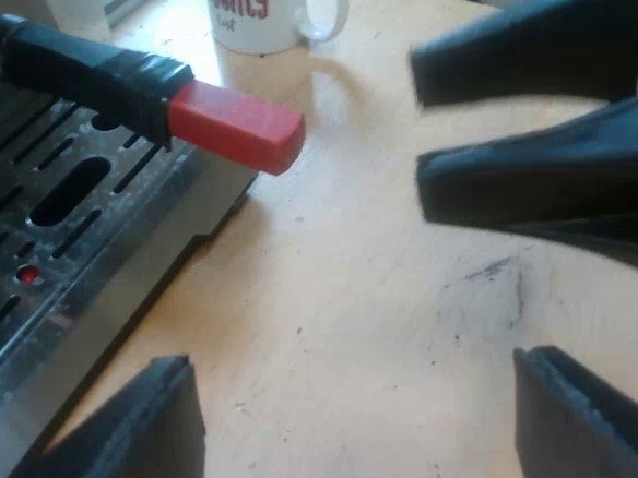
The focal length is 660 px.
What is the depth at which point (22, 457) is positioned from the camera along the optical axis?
285mm

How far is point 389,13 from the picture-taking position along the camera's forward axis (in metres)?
0.591

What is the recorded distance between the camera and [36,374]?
28.5 centimetres

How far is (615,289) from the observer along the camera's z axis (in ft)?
1.237

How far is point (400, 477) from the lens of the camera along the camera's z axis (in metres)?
0.302

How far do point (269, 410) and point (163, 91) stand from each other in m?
0.165

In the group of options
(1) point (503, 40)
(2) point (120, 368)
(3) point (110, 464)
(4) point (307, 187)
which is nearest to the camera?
(3) point (110, 464)

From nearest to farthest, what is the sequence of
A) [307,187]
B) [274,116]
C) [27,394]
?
[274,116]
[27,394]
[307,187]

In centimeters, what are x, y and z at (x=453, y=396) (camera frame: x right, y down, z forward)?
(6.8, 7.9, 33.0)

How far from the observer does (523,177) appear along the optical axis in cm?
16.5

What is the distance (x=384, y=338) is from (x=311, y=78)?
249mm

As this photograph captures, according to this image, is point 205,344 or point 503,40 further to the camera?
point 205,344

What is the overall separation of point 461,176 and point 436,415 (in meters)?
0.183

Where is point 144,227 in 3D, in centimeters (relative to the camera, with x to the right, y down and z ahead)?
(-8.8, -0.6, 33.9)

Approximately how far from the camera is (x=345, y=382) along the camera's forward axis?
335mm

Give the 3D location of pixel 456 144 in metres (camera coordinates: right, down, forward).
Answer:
(0.097, -0.067, 0.466)

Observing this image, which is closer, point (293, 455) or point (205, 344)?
point (293, 455)

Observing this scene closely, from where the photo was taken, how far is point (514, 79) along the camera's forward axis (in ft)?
0.710

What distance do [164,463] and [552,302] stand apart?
1.019 ft

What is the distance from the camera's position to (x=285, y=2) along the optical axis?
517mm

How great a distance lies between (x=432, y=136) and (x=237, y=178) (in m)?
0.153

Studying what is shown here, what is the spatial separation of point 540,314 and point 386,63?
260 millimetres
